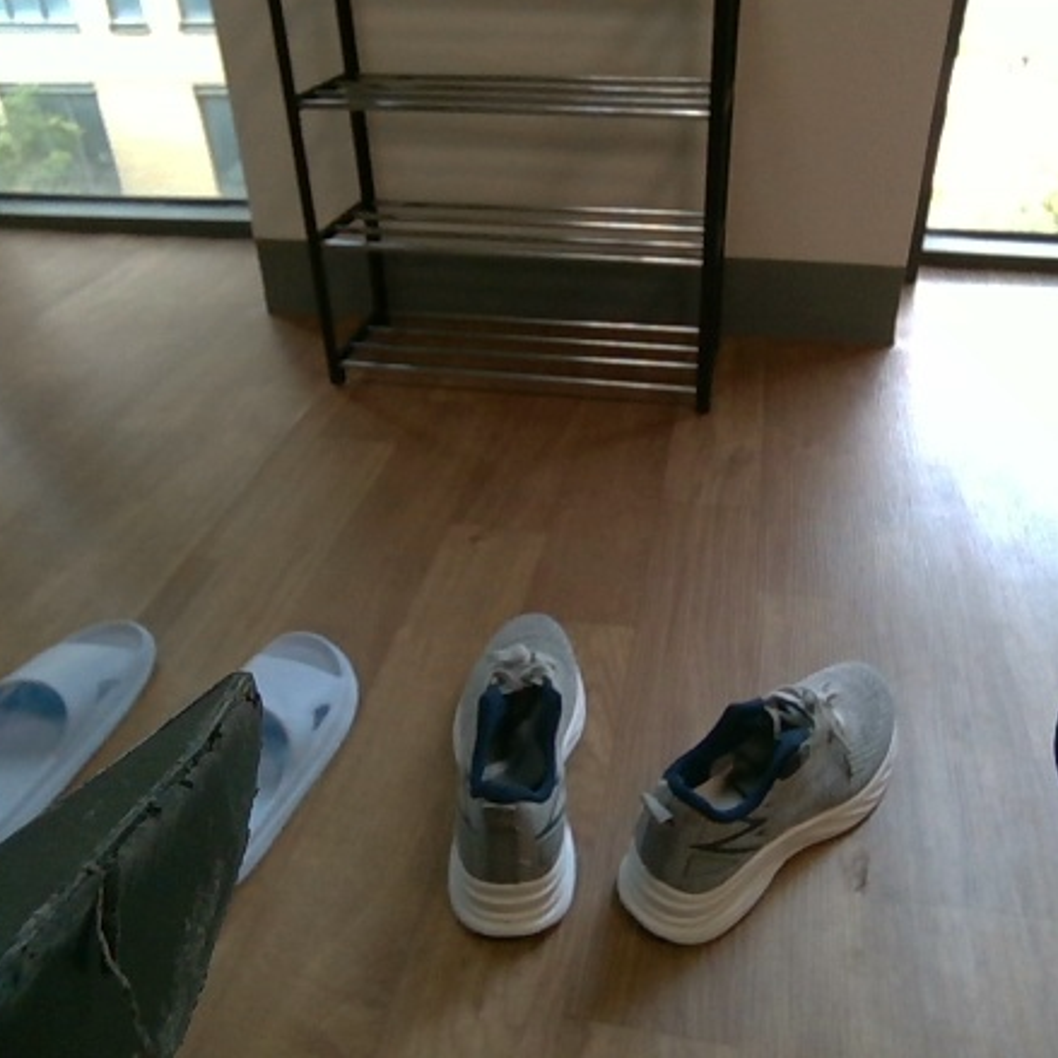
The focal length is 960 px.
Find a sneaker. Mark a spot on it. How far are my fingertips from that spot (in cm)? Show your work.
Where the fingertips would meet: at (656, 706), depth ~ 10.0 cm
Sneaker: at (791, 767), depth ~ 62.1 cm
Ahead = object depth - fingertip depth = 62.1 - 10.0 = 52.1 cm
Right of the fingertips ~ 12.9 cm
Down from the fingertips ~ 15.7 cm
Total distance = sqrt(ahead**2 + right**2 + down**2) = sqrt(52.1**2 + 12.9**2 + 15.7**2) = 55.9 cm
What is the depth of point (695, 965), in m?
0.616
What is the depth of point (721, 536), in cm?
98.0
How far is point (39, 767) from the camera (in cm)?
72.2
